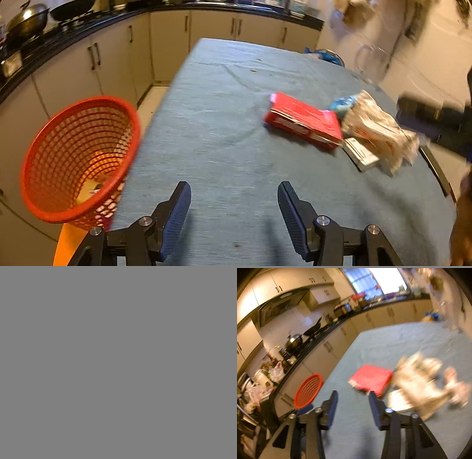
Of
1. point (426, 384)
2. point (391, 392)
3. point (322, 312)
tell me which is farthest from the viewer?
point (322, 312)

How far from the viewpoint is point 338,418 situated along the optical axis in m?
0.216

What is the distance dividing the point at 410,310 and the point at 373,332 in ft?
3.339

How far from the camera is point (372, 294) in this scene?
1.339 metres

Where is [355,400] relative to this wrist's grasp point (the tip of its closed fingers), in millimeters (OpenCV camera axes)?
(8, 49, 106)

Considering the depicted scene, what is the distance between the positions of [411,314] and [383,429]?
1462 millimetres

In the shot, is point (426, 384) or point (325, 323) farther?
point (325, 323)

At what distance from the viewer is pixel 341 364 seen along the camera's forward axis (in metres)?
0.402

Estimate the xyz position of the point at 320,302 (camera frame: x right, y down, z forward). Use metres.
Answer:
(-0.569, -1.172, 1.186)

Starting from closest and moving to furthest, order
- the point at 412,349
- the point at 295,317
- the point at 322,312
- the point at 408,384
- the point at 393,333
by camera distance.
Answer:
the point at 408,384
the point at 412,349
the point at 393,333
the point at 295,317
the point at 322,312

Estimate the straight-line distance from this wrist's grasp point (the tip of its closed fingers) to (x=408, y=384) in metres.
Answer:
0.104

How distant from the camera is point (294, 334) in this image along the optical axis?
3.784 feet

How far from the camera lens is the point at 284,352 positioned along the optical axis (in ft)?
2.532

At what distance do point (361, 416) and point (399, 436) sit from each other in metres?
0.165

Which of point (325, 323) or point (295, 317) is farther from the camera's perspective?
point (325, 323)

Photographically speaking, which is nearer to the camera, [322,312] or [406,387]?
[406,387]

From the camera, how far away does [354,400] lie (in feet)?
0.782

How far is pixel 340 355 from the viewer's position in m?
1.263

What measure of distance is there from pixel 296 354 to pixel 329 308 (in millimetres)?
1454

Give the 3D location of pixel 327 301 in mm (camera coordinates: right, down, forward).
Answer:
(-493, -1356, 1379)

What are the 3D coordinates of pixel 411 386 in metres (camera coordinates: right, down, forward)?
(0.105, 0.031, 0.133)

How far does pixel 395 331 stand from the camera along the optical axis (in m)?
0.398

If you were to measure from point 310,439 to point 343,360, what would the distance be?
0.386 meters

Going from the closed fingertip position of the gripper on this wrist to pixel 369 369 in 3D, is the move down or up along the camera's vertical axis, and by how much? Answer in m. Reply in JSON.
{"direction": "up", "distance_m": 0.037}

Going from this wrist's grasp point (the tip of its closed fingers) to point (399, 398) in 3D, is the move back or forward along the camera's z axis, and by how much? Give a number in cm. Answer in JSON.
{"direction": "forward", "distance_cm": 3.9}

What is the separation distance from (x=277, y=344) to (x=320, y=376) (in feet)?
3.780

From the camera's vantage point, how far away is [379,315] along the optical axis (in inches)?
46.32
